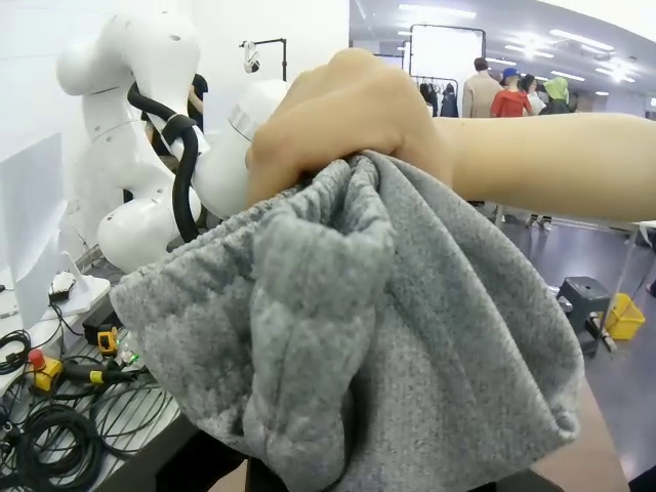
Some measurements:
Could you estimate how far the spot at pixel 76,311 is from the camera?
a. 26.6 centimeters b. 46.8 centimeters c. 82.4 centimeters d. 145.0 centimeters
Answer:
c
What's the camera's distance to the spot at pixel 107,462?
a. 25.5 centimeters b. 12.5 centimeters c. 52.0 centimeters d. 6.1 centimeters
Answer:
c
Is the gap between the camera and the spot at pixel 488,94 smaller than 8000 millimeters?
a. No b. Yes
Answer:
b
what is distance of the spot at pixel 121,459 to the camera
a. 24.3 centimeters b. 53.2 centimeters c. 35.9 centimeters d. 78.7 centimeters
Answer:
b
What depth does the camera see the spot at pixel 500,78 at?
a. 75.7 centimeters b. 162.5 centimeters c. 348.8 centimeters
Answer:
c
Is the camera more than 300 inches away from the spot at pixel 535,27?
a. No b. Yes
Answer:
a
